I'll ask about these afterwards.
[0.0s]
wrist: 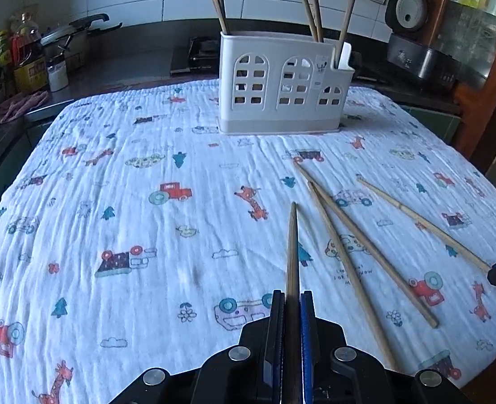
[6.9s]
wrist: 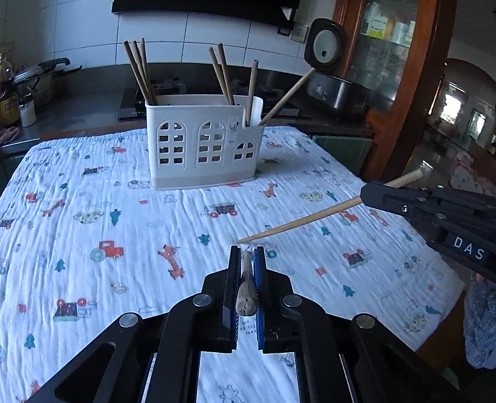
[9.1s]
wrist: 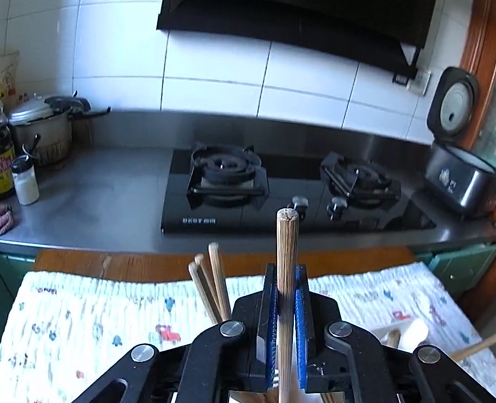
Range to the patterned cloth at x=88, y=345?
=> about 31.1 cm
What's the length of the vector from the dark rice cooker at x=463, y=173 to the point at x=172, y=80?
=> about 100.0 cm
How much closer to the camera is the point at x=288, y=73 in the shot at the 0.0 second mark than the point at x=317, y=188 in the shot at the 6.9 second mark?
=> 11.3 cm
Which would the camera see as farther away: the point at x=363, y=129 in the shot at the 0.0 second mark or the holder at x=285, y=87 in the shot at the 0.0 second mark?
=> the point at x=363, y=129 in the shot at the 0.0 second mark
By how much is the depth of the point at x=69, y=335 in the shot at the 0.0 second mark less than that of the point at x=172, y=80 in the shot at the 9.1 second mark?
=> 68.5 cm
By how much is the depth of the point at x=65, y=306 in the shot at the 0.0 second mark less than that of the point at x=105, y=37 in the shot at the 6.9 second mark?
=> 56.2 cm
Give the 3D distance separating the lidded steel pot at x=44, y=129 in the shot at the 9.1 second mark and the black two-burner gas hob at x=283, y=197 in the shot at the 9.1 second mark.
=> about 71.0 cm
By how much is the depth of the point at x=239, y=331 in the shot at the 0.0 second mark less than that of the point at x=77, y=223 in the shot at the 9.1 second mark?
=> 35.8 cm
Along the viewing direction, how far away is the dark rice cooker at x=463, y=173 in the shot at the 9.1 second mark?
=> about 74.5 cm
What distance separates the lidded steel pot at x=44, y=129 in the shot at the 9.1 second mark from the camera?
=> about 64.3 cm
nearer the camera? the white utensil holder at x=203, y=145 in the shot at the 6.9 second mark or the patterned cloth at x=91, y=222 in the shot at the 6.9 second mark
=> the patterned cloth
